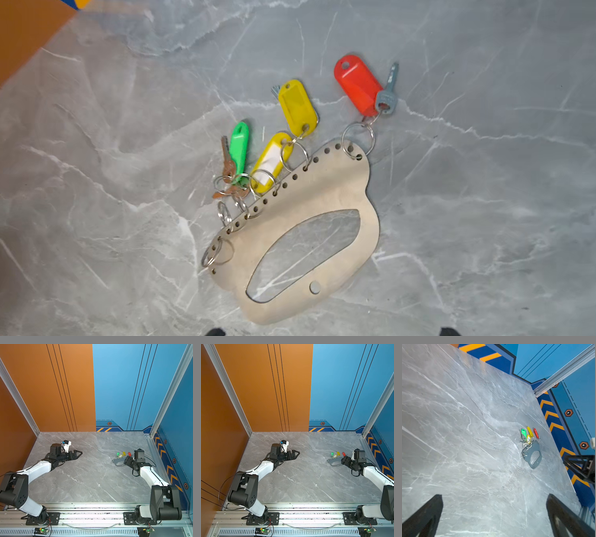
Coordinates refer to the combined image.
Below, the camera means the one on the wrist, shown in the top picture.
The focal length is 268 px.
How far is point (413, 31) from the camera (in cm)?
18.5
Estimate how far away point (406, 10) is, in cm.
18.9
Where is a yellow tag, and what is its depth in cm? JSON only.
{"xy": [297, 107], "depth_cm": 20.8}
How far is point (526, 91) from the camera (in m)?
0.155
